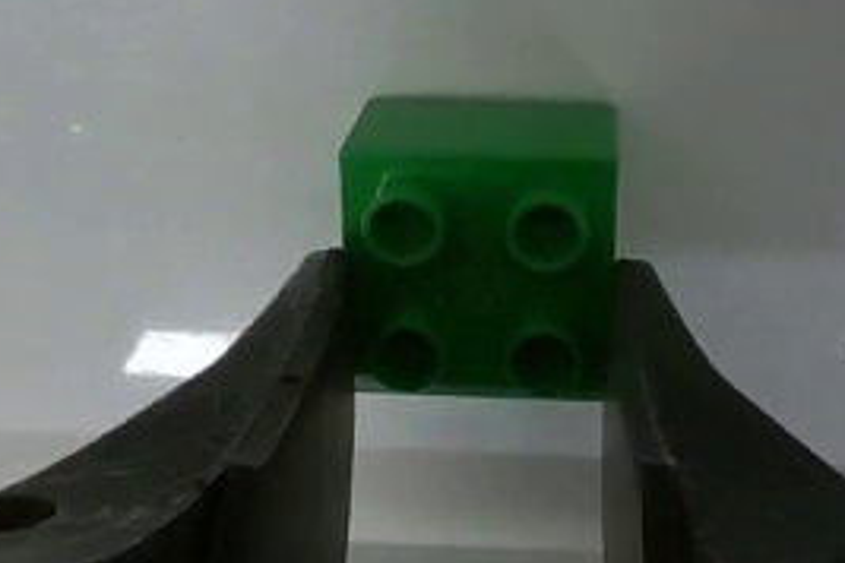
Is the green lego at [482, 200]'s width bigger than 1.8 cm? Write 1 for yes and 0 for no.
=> 1
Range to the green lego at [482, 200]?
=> ~5.5 in.
